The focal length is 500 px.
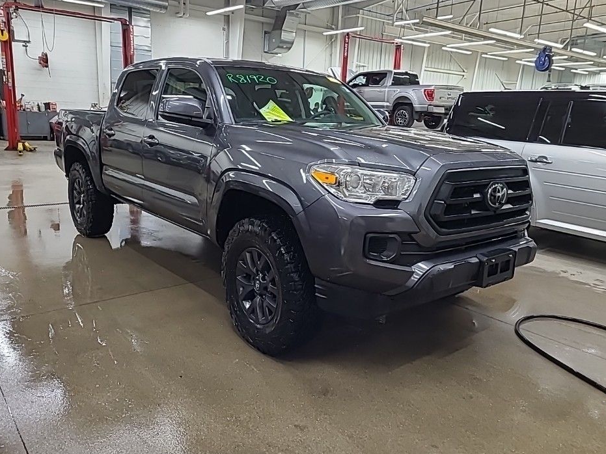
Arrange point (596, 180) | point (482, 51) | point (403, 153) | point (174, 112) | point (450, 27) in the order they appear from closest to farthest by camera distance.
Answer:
point (403, 153), point (174, 112), point (596, 180), point (450, 27), point (482, 51)

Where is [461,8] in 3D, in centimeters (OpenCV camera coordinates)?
(679, -940, 2136)

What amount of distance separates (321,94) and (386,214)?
1.77 metres

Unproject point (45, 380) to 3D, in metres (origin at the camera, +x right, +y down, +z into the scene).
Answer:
(-1.29, 0.77, 2.47)

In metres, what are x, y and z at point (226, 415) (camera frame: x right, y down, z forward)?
(-0.35, 0.86, 2.25)

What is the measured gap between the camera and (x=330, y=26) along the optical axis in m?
21.4

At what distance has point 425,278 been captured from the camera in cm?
229

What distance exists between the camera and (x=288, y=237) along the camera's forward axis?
259 centimetres

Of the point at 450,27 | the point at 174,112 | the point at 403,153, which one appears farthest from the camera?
the point at 450,27

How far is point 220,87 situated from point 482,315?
94.3 inches

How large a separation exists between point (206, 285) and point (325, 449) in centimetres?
206

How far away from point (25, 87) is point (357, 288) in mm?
16504

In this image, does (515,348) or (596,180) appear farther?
(596,180)

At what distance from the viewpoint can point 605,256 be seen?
522 cm

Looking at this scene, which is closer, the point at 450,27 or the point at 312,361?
the point at 312,361

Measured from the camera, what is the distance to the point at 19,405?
226 centimetres

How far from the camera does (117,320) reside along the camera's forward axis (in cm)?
318

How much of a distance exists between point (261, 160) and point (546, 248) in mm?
4027

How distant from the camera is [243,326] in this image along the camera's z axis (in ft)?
9.42

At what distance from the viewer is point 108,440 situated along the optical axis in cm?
205

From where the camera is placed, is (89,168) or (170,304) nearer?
(170,304)

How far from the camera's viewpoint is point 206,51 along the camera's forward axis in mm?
18935

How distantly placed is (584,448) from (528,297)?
190 cm
